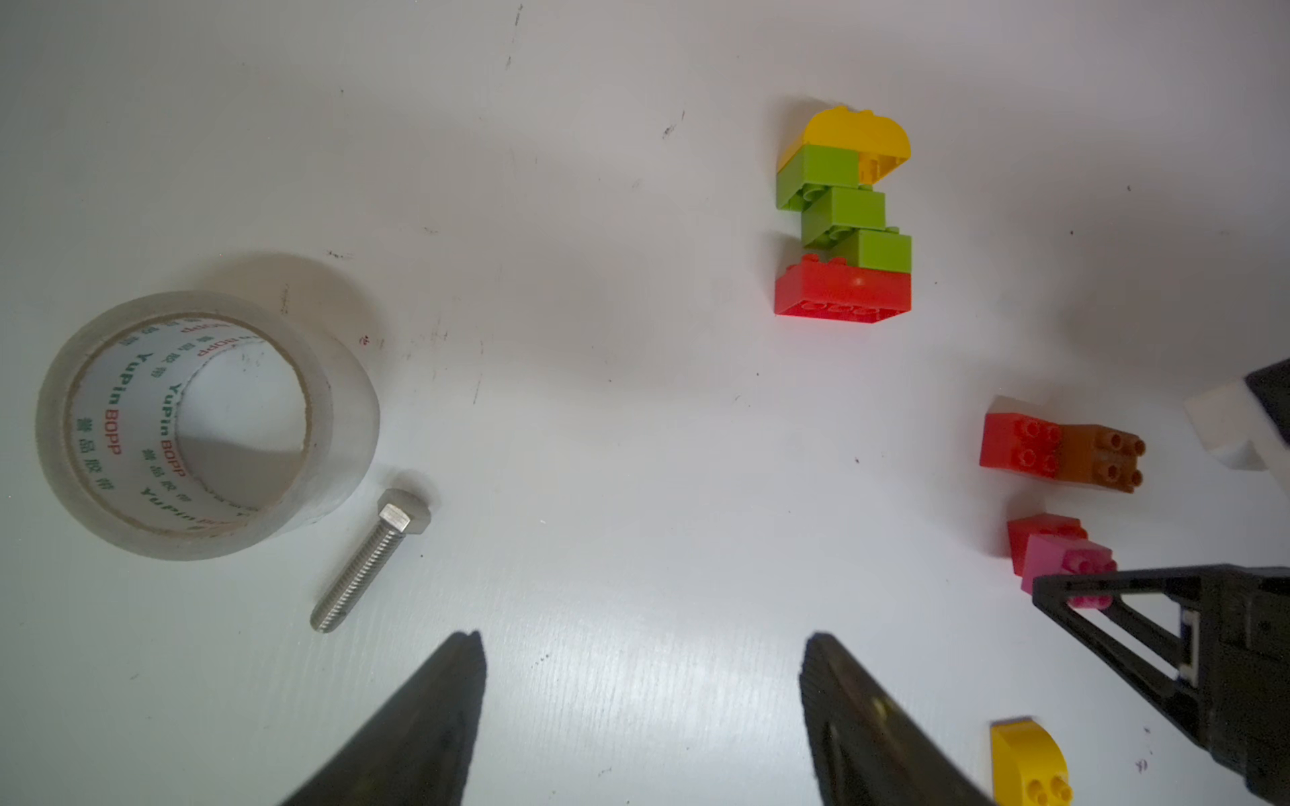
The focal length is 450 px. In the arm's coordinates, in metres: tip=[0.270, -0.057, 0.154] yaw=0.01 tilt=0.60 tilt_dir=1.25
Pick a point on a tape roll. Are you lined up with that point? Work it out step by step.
Tape roll: pixel (123, 371)
Going straight down, the gripper lands at: (583, 532)
Error right in the image ~ -0.182 m
Error up in the image ~ 0.070 m
Image right, in the arm's axes = (cos(yaw), sin(yaw)) = (cos(0.01), sin(0.01)) = (1.000, 0.010)
Image up, in the arm's axes = (-sin(yaw), cos(yaw)) = (-0.010, 1.000)
Move = error right * image right + error up * image up = -0.182 * (1.000, 0.010) + 0.070 * (-0.010, 1.000) = (-0.183, 0.068) m
Target = tip + move = (0.270, -0.057) + (-0.183, 0.068) = (0.087, 0.011) m
Length of the move = sqrt((-0.183)**2 + 0.068**2) = 0.195 m
Lined up (within 0.02 m)? 0.195 >= 0.02, so no
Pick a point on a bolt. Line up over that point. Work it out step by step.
Bolt: pixel (400, 510)
Going straight down, the gripper lands at: (583, 532)
Error right in the image ~ -0.083 m
Error up in the image ~ 0.015 m
Image right, in the arm's axes = (cos(yaw), sin(yaw)) = (cos(0.01), sin(0.01)) = (1.000, 0.010)
Image up, in the arm's axes = (-sin(yaw), cos(yaw)) = (-0.010, 1.000)
Move = error right * image right + error up * image up = -0.083 * (1.000, 0.010) + 0.015 * (-0.010, 1.000) = (-0.083, 0.014) m
Target = tip + move = (0.270, -0.057) + (-0.083, 0.014) = (0.187, -0.043) m
Length of the move = sqrt((-0.083)**2 + 0.014**2) = 0.084 m
Already lined up (within 0.02 m)? 0.084 >= 0.02, so no
